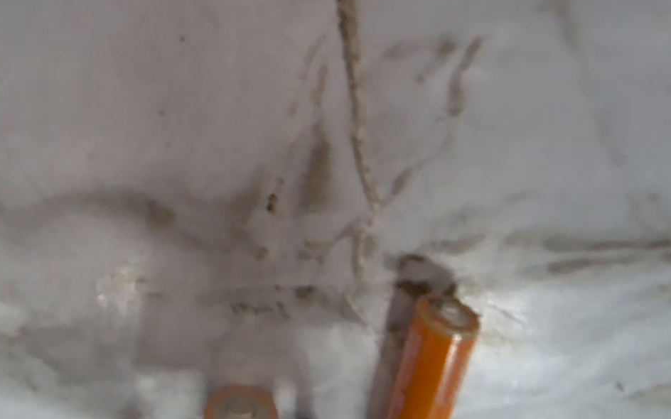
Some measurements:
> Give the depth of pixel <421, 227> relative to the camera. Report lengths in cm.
8.7 centimeters
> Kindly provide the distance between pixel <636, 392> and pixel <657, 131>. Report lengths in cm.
4.8 centimeters
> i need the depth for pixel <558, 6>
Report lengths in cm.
7.7 centimeters
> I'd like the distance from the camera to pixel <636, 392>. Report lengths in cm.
10.7 centimeters
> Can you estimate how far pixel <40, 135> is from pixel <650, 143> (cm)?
9.7 centimeters
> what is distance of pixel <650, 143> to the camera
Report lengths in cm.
8.7 centimeters
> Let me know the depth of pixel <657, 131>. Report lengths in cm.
8.7 centimeters
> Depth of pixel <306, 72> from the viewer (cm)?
7.4 centimeters
